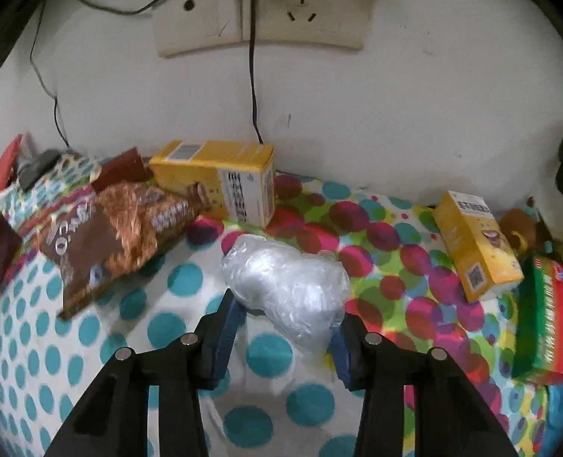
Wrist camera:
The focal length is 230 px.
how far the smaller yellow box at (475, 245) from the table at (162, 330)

206 mm

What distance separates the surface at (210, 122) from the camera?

188 mm

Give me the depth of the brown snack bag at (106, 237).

109 mm

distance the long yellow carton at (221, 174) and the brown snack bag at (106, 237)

82 mm

